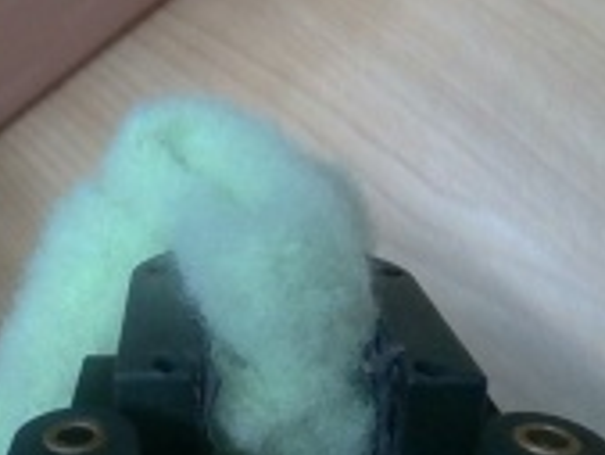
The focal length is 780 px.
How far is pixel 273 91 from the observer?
0.237 metres

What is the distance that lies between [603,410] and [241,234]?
11.6 centimetres

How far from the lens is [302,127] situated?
22.8 centimetres

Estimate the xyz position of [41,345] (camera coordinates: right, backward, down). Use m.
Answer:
(-0.033, -0.095, 0.015)

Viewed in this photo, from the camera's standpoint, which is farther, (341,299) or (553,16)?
(553,16)

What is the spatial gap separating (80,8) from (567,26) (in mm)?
143

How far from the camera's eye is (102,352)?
9.4 cm

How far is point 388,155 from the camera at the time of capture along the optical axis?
21.6cm

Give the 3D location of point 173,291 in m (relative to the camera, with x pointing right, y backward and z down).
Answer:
(-0.015, -0.089, 0.007)

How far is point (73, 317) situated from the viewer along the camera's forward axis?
0.094 metres

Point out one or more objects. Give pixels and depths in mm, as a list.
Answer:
- fuzzy sock (238,213): 85 mm

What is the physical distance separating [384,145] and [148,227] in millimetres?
134

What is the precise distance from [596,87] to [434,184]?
47 mm

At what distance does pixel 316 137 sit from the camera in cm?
22.4

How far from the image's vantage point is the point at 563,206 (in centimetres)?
19.6

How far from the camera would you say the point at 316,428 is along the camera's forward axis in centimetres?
8.1

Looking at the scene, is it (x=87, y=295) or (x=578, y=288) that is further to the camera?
(x=578, y=288)

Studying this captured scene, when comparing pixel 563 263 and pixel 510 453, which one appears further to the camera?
pixel 563 263
